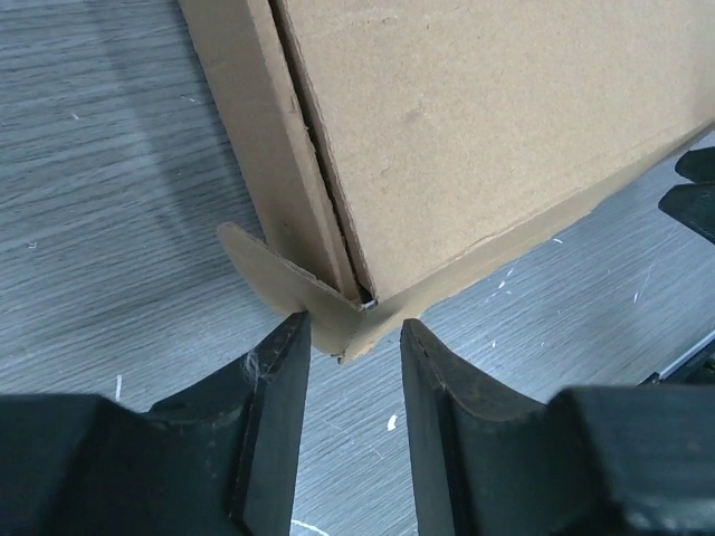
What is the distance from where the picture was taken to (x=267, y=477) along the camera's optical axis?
8.2cm

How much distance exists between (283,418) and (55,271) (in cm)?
9.7

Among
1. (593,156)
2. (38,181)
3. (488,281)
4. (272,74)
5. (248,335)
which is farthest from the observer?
(488,281)

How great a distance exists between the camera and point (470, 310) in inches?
9.72

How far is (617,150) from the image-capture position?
15.8 centimetres

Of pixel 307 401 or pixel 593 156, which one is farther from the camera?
pixel 307 401

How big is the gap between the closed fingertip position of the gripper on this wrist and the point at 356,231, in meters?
0.047

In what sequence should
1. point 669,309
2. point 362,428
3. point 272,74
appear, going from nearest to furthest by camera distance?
1. point 272,74
2. point 362,428
3. point 669,309

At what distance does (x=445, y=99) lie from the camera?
118 mm

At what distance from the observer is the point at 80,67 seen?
0.130 metres

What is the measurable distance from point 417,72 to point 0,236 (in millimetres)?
131

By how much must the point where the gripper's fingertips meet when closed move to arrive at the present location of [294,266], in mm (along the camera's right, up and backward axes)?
(-16, 18, 22)

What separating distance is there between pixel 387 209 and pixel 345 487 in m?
0.178

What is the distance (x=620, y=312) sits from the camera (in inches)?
13.22

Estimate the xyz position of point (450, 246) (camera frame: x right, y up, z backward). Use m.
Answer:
(0.027, 0.007, -0.127)

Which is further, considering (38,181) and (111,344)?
(111,344)

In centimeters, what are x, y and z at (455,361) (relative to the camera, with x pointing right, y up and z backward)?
(2.2, -2.1, -10.1)

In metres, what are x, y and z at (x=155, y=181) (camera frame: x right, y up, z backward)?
(-0.069, 0.030, -0.148)

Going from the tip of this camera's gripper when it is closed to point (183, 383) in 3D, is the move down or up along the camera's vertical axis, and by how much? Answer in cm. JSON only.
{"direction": "down", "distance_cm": 2.8}

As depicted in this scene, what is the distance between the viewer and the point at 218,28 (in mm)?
117

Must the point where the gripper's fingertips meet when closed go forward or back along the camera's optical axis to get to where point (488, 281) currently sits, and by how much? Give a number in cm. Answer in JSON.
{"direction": "forward", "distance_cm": 9.8}

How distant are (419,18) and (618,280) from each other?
285 millimetres

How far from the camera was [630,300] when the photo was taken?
34.0cm

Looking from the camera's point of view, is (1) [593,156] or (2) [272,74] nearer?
(2) [272,74]

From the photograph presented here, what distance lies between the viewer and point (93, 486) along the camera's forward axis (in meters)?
0.035

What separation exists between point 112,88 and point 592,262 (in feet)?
0.960

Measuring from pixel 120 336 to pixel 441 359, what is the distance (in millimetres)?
117
